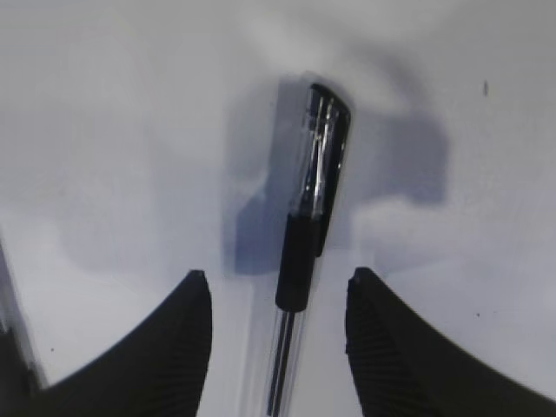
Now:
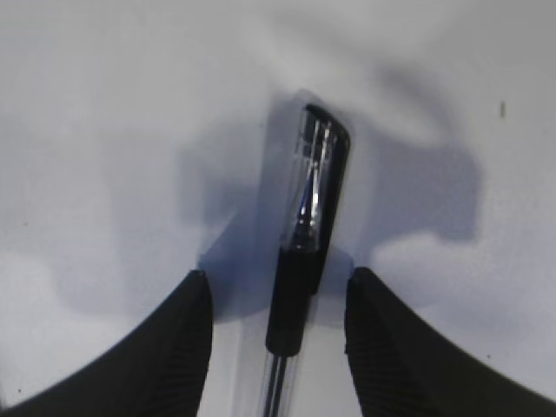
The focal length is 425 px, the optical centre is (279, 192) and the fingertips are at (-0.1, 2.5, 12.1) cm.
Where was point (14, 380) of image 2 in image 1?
[46, 339]
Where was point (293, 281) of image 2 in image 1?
[300, 241]
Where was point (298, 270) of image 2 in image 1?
[305, 232]
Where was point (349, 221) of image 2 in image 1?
[350, 189]
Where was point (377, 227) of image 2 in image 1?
[375, 193]
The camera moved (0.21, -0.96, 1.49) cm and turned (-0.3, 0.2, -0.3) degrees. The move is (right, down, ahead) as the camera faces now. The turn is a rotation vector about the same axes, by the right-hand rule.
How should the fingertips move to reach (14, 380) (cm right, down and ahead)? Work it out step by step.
Match in image 1: (46, 339)
Lens distortion: small
With the camera's turn undone = (46, 339) rotated by (0.3, -0.2, 0.3) degrees = (44, 336)
Shift in y = 336 - 380 = -44 px
Pixels from centre = 336 - 192 = 144 px
Depth = (focal length * move down - pixels from centre * move ahead) / shift = (425 * (-0.96) - 144 * 1.49) / (-44) = (-408 - 214.56) / (-44) = -622.56 / (-44) = 14.1 cm
Right of the camera = (x - centre x) * depth / focal length = (14 - 279) * 14.1 / 425 = -8.8 cm
Down from the camera = (y - centre y) * depth / focal length = (380 - 192) * 14.1 / 425 = 6.2 cm
Offset = (right, down, depth) - fingertips = (-8.8, 6.2, 14.1) - (-0.1, 2.5, 12.1) = (-8.7, 3.7, 2.0) cm
Between the fingers? no
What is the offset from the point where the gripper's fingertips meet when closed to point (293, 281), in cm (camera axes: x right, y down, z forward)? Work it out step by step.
Match in image 1: (300, 241)
Lens distortion: small
With the camera's turn undone = (300, 241) rotated by (0.3, -0.2, 0.3) degrees = (298, 239)
Shift in y = 239 - 281 = -42 px
Pixels from centre = 239 - 192 = 47 px
Depth = (focal length * move down - pixels from centre * move ahead) / shift = (425 * (-0.96) - 47 * 1.49) / (-42) = (-408 - 70.03) / (-42) = -478.03 / (-42) = 11.4 cm
Right of the camera = (x - centre x) * depth / focal length = (293 - 279) * 11.4 / 425 = 0.4 cm
Down from the camera = (y - centre y) * depth / focal length = (281 - 192) * 11.4 / 425 = 2.4 cm
Offset = (right, down, depth) - fingertips = (0.4, 2.4, 11.4) - (-0.1, 2.5, 12.1) = (0.5, -0.1, -0.7) cm
Between the fingers? yes
